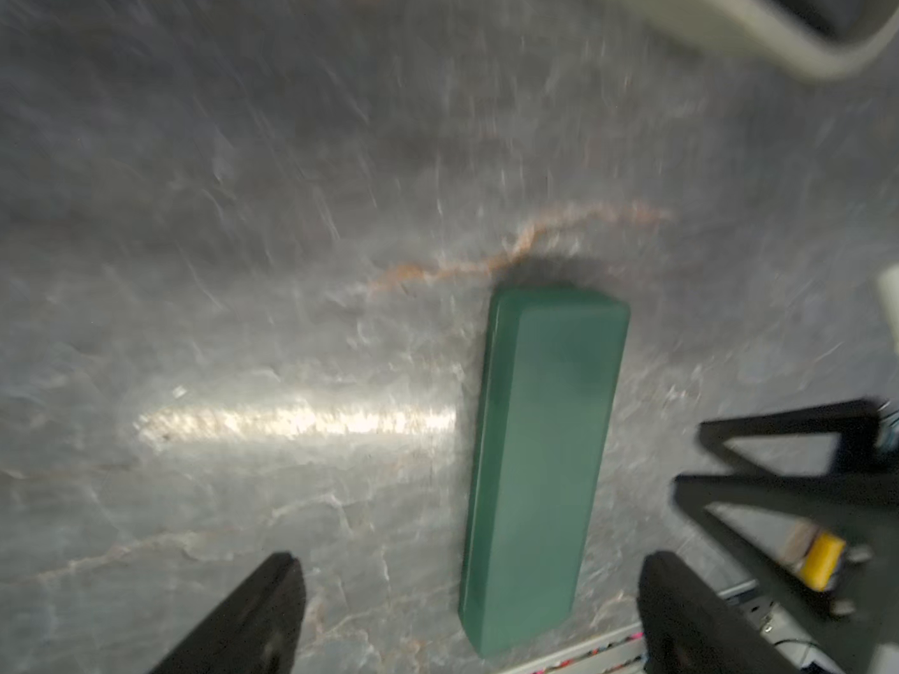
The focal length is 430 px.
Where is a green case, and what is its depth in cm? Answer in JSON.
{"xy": [554, 348], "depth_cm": 20.4}
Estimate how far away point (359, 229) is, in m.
0.172
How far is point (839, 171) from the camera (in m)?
0.303
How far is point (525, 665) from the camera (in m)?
0.311
